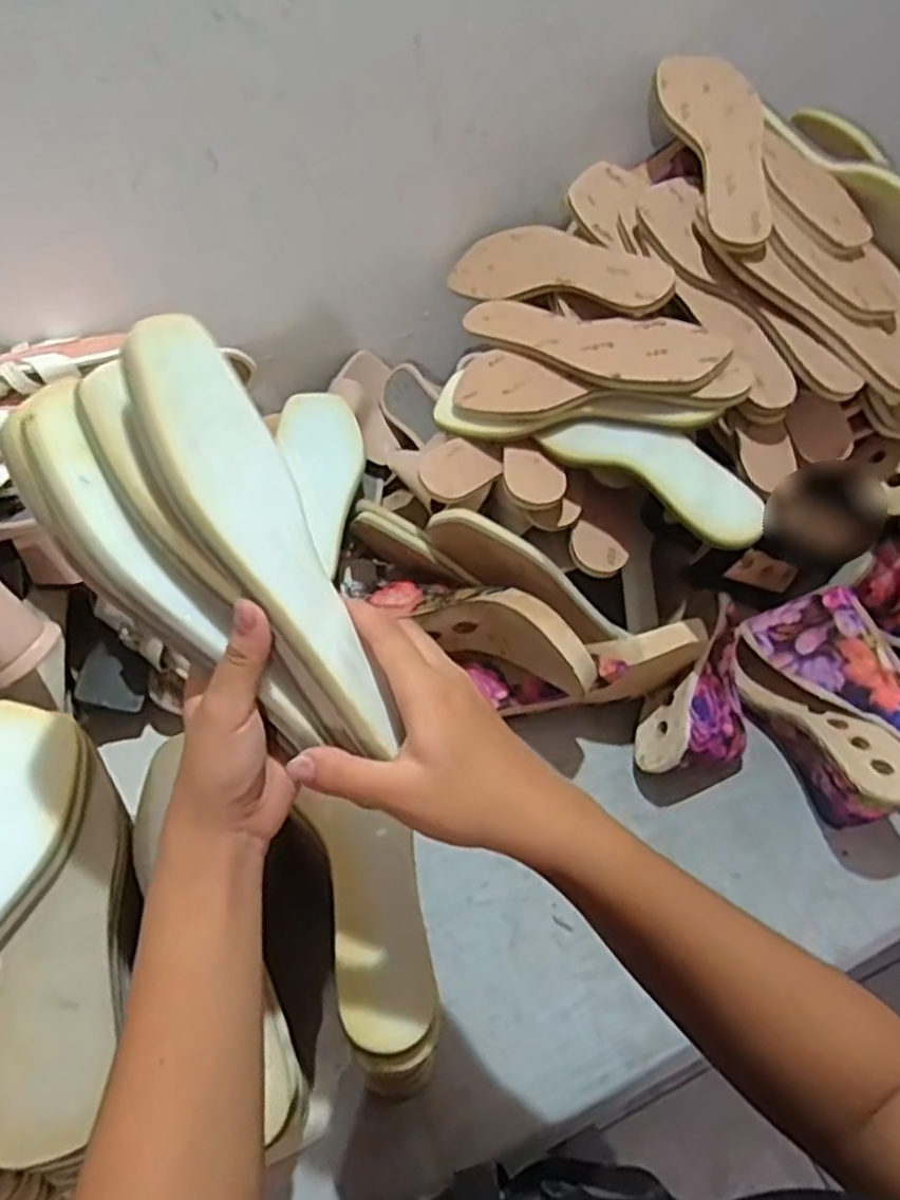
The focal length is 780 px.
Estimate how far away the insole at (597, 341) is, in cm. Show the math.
Edges: (462, 326), (731, 357)
Real span: about 22.9 cm
Span in pixels = sqrt((731 - 462)^2 + (357 - 326)^2) = 271 px
Distance = focal length * real span / span in pixels = 780 * 22.9 / 271 = 65.9 cm
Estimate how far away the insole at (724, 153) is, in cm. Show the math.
Edges: (678, 55), (760, 248)
Real span: about 18.0 cm
Span in pixels = sqrt((760 - 678)^2 + (248 - 55)^2) = 210 px
Distance = focal length * real span / span in pixels = 780 * 18.0 / 210 = 66.9 cm
